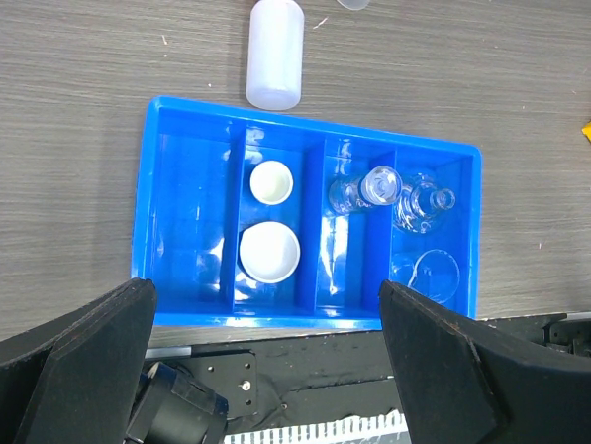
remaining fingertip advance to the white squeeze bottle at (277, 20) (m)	0.346
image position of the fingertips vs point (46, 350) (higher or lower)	higher
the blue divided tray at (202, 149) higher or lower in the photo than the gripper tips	higher
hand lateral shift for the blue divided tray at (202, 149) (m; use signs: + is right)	-0.074
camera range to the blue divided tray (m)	0.424
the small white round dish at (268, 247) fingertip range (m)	0.270
